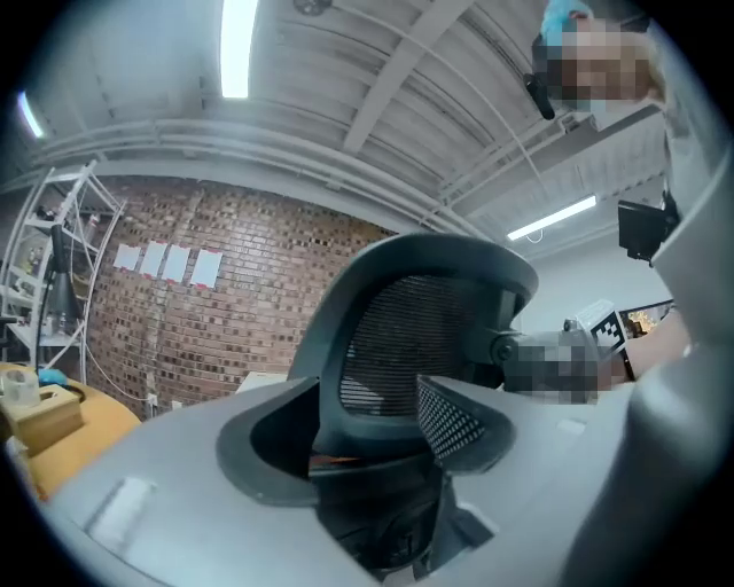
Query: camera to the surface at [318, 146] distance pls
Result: 1.17 m, roughly.
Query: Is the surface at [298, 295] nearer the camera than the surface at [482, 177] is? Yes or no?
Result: Yes
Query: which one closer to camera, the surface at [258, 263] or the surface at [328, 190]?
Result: Going with the surface at [258, 263].
